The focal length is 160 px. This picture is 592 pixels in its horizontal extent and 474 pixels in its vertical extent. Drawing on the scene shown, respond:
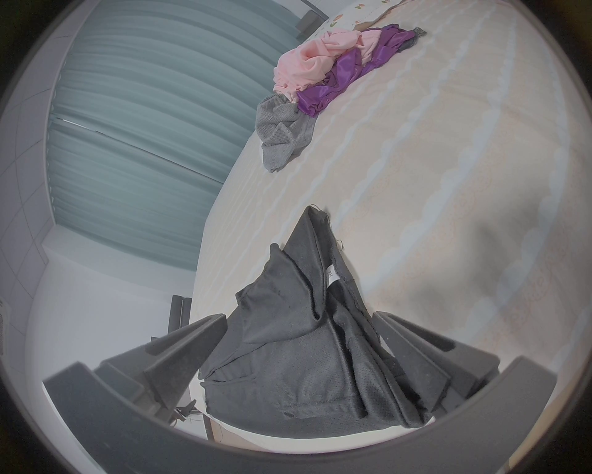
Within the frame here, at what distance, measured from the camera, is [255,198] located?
41.9 cm

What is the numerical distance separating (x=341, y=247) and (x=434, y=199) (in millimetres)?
97

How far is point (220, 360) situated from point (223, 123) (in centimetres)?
159.6

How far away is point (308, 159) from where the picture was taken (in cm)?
26.5

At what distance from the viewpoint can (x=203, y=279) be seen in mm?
707

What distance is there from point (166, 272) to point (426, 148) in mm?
2870

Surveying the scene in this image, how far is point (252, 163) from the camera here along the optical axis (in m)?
0.603

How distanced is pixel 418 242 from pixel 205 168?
173.2 centimetres

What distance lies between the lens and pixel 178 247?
1.922 metres

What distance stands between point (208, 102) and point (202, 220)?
126.3 cm

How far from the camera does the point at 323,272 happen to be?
147 millimetres

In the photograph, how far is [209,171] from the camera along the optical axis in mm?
1400

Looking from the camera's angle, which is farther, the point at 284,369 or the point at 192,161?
the point at 192,161

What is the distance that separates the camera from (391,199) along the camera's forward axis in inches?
5.16

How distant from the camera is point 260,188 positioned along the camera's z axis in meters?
0.412

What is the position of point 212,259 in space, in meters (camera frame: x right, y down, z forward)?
(-0.346, 0.094, 0.620)

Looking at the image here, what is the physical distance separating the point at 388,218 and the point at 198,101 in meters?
1.630

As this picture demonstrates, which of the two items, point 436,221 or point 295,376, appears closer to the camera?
point 436,221

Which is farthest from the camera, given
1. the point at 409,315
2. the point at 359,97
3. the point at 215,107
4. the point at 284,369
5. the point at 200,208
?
the point at 200,208

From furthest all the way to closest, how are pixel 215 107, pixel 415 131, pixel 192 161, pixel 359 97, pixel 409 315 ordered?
pixel 192 161 → pixel 215 107 → pixel 359 97 → pixel 415 131 → pixel 409 315

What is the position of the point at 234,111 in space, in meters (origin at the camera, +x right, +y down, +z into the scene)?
(-0.525, -1.069, 1.096)

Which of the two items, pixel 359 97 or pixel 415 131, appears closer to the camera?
pixel 415 131

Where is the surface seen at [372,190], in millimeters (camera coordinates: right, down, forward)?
(78, -47, 149)
